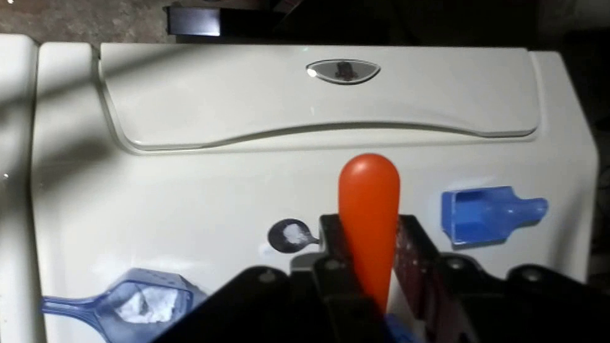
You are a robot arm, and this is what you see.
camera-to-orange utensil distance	15.5 cm
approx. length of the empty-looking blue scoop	11.8 cm
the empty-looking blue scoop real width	6.9 cm
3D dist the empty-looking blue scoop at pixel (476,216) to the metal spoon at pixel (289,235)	23.3 cm
